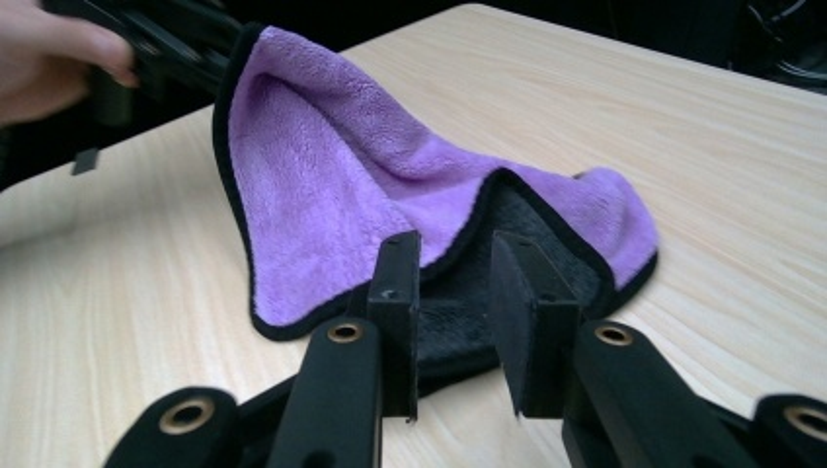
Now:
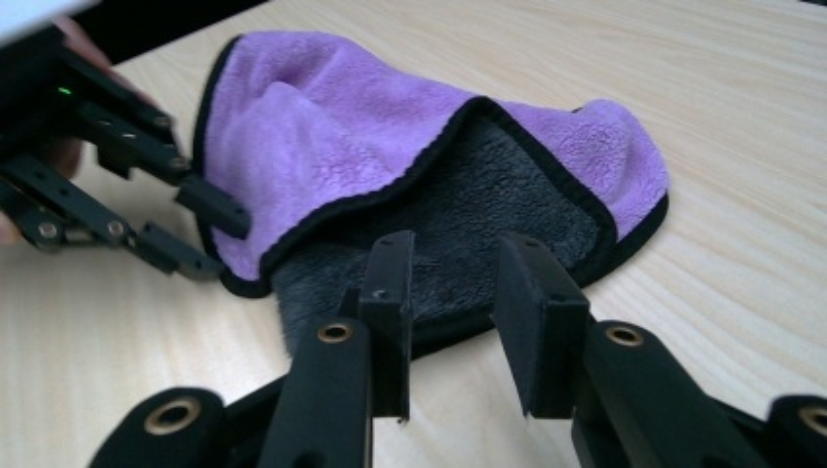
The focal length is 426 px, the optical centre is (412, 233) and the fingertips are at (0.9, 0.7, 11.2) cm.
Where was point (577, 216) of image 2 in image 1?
[581, 268]
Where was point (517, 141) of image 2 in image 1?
[530, 203]
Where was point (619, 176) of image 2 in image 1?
[616, 236]
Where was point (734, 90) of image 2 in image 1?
[716, 160]
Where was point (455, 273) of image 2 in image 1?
[479, 315]
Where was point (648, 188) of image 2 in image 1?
[641, 245]
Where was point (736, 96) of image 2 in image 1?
[717, 165]
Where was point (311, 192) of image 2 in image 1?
[363, 259]
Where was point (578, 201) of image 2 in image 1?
[582, 256]
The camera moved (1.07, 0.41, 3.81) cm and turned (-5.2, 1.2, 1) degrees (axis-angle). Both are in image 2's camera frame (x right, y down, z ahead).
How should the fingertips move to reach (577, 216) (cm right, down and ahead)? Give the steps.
Same point in image 1: (581, 268)
Lens distortion: small
With the camera's turn undone = (581, 268) rotated by (5.2, -1.2, -1) degrees = (571, 226)
Parallax in y = 226 − 216 = 10 px
Pixels from centre = 226 − 233 = -7 px
Depth = (focal length × move down − pixels from centre × move ahead) / parallax = (426 × 0.41 − (-7) × 3.81) / 10 = (174.66 − (-26.67)) / 10 = 201.33 / 10 = 20.1 cm
Right of the camera = (x − centre x) × depth / focal length = (577 − 412) × 20.1 / 426 = 7.8 cm
Down from the camera = (y − centre y) × depth / focal length = (216 − 233) × 20.1 / 426 = -0.8 cm
Offset = (right, down, depth) − fingertips = (7.8, -0.8, 20.1) − (0.9, 0.7, 11.2) = (6.9, -1.5, 8.9) cm
Between the fingers? no
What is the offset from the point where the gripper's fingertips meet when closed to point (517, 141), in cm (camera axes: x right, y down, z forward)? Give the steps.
Same point in image 1: (530, 203)
Lens distortion: small
With the camera's turn undone = (530, 203) rotated by (5.2, -1.2, -1) degrees = (521, 162)
Parallax in y = 162 − 141 = 21 px
Pixels from centre = 162 − 233 = -71 px
Depth = (focal length × move down − pixels from centre × move ahead) / parallax = (426 × 0.41 − (-71) × 3.81) / 21 = (174.66 − (-270.51)) / 21 = 445.17 / 21 = 21.2 cm
Right of the camera = (x − centre x) × depth / focal length = (517 − 412) × 21.2 / 426 = 5.2 cm
Down from the camera = (y − centre y) × depth / focal length = (141 − 233) × 21.2 / 426 = -4.6 cm
Offset = (right, down, depth) − fingertips = (5.2, -4.6, 21.2) − (0.9, 0.7, 11.2) = (4.3, -5.3, 10.0) cm
Between the fingers? no
